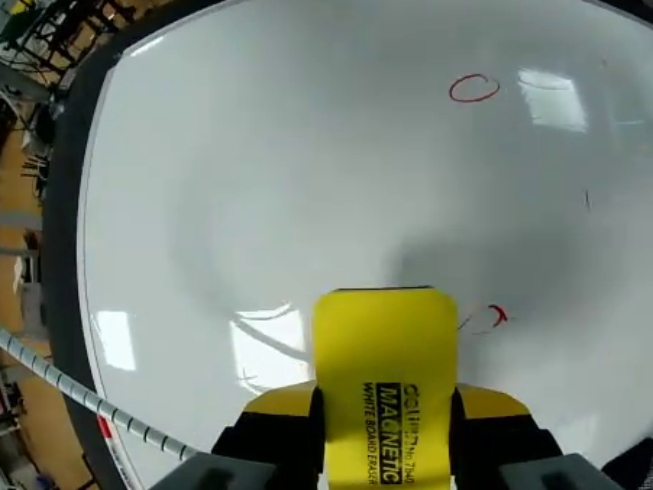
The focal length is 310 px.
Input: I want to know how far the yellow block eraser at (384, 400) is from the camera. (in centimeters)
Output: Approximately 8.6 centimeters.
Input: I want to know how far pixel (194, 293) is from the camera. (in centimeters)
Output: Approximately 20.4 centimeters.
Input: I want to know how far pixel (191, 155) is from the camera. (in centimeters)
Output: Approximately 21.4 centimeters.
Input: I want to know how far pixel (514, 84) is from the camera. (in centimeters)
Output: Approximately 16.9 centimeters.
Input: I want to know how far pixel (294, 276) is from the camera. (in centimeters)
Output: Approximately 19.0 centimeters.
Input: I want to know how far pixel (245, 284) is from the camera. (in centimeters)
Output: Approximately 19.6 centimeters.
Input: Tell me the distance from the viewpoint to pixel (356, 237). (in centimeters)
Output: Looks like 18.4 centimeters.
